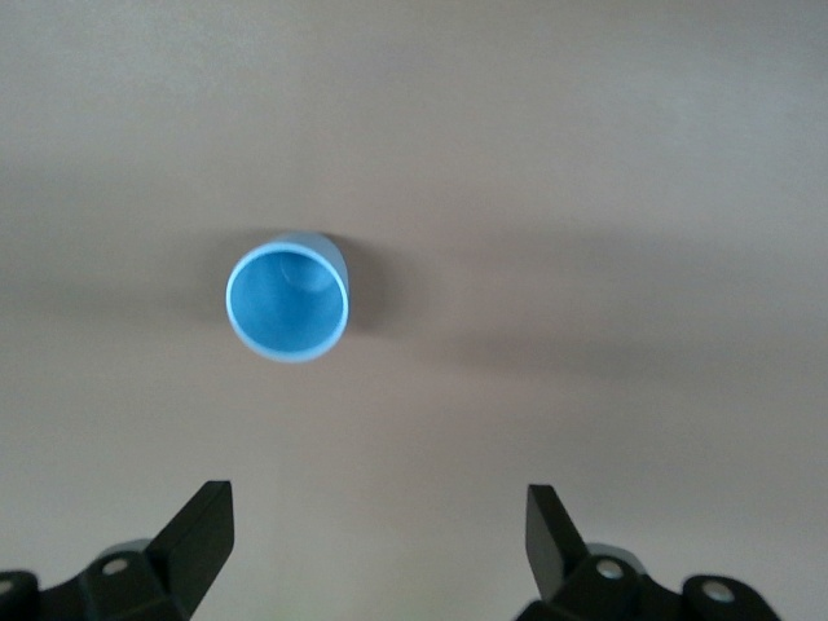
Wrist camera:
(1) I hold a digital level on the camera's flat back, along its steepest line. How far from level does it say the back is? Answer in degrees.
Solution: 20 degrees
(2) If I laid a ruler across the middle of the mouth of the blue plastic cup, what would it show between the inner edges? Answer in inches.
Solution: 2.9 inches
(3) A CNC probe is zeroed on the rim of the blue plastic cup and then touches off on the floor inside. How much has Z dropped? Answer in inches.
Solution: 4.0 inches
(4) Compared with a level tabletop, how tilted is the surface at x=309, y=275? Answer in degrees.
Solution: 2 degrees
